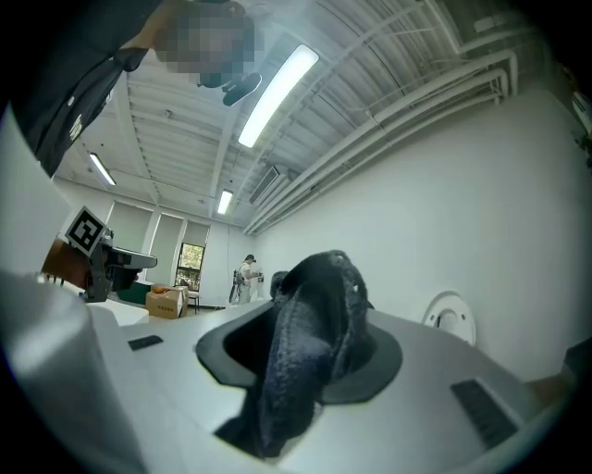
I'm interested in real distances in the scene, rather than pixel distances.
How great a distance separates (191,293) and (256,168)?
3533mm

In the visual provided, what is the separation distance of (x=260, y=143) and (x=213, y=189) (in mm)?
1420

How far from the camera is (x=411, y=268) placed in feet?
3.281

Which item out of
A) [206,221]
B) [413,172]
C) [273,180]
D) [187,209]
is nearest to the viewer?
[413,172]

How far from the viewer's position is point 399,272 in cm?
108.3

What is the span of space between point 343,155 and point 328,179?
0.566 meters

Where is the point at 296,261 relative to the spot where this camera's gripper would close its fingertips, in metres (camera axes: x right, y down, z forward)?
(-0.051, 0.443, 2.318)

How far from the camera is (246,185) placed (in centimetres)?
268.4

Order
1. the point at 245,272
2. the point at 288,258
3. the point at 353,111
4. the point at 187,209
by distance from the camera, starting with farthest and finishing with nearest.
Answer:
the point at 187,209
the point at 245,272
the point at 288,258
the point at 353,111

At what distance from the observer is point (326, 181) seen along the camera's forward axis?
208.5 centimetres

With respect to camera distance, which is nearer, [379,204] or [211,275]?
[379,204]

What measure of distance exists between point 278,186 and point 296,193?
1.090 ft

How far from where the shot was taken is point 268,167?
2.205 m

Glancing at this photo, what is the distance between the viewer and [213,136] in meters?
1.590

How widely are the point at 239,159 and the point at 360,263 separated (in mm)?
2320

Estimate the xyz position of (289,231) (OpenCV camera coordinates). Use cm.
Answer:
(-22.2, -2.9, 288.6)

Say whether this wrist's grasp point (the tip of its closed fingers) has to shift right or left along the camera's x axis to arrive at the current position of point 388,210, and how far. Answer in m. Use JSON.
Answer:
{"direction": "right", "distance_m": 0.916}

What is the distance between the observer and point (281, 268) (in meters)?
2.803

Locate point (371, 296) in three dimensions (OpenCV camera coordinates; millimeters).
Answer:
(712, 631, 1236)

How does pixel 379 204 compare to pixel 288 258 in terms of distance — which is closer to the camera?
pixel 379 204

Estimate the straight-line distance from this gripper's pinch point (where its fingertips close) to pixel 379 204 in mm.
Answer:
1592

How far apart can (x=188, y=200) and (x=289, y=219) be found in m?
2.916

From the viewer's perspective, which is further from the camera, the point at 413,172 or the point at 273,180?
the point at 273,180

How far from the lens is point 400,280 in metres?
1.050

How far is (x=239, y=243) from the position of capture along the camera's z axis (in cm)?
435.0

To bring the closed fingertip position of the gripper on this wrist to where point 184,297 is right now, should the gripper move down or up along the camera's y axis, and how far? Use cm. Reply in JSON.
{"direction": "down", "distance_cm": 131.0}

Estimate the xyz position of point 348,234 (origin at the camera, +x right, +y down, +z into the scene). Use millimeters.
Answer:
(594, 17, 1662)
